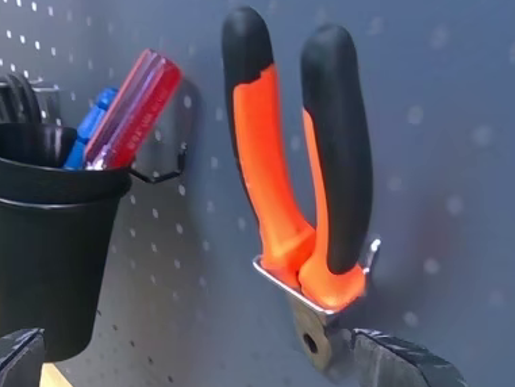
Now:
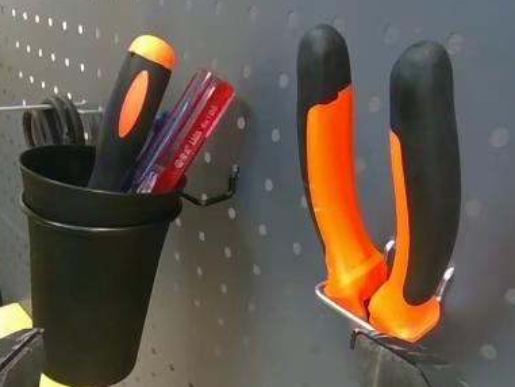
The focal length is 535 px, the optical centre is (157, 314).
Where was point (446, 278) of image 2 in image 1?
[373, 250]
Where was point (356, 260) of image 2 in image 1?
[287, 233]
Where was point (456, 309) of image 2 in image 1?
[379, 278]
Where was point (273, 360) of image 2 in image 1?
[224, 333]
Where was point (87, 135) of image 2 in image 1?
[44, 114]
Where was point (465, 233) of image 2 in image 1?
[388, 207]
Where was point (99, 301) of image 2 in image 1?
[51, 277]
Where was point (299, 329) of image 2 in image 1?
[246, 302]
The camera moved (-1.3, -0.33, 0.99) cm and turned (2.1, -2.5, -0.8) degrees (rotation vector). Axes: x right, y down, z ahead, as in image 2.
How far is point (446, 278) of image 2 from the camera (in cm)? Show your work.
Match in image 1: (373, 250)
Lens distortion: small
Without the rotation = (373, 250) rotated by (-2.1, 2.5, 0.8) degrees = (401, 272)
Disparity in x = 401 − 446 = -45 px
Pixels from centre = 401 − 157 = 244 px
Depth = (focal length × move right − pixels from centre × move ahead) ÷ disparity = (535 × (-1.3) − 244 × 0.99) ÷ (-45) = (-695.5 − 241.56) ÷ (-45) = -937.06 ÷ (-45) = 20.8 cm
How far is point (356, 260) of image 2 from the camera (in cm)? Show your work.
Match in image 1: (287, 233)
Lens distortion: small
Without the rotation = (287, 233) rotated by (-2.1, 2.5, 0.8) degrees = (312, 254)
Disparity in x = 312 − 356 = -44 px
Pixels from centre = 312 − 157 = 155 px
Depth = (focal length × move right − pixels from centre × move ahead) ÷ disparity = (535 × (-1.3) − 155 × 0.99) ÷ (-44) = (-695.5 − 153.45) ÷ (-44) = -848.95 ÷ (-44) = 19.3 cm
